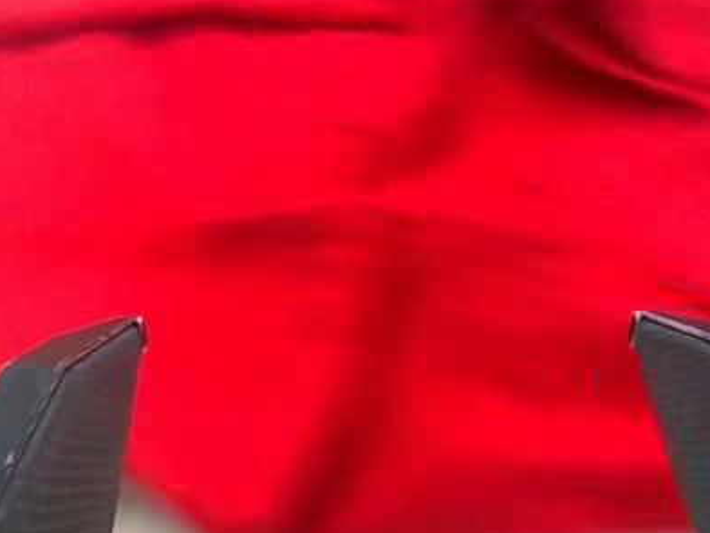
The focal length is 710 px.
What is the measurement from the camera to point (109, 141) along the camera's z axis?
0.198 meters

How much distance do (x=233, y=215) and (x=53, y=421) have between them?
106 mm

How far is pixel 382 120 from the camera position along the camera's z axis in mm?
193

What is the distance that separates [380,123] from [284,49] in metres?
0.046

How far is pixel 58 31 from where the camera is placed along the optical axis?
0.224m

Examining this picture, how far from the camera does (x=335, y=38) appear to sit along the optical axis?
0.213m

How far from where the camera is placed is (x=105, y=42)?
22.3 cm

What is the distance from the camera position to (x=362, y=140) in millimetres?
190

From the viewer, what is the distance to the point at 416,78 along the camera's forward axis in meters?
0.198

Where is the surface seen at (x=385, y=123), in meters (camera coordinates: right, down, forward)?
(0.008, -0.038, 0.191)

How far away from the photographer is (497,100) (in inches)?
7.71

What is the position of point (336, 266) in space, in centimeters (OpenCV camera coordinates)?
(-0.4, 0.0, 16.9)

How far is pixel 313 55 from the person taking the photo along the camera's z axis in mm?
212

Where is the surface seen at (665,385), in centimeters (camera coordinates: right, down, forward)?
(4.2, 1.6, 9.7)

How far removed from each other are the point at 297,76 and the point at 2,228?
9.2 cm

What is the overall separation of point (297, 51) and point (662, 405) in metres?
0.155

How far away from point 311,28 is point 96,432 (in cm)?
16.7

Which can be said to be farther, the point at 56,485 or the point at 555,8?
the point at 555,8

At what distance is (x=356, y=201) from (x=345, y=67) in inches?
2.02
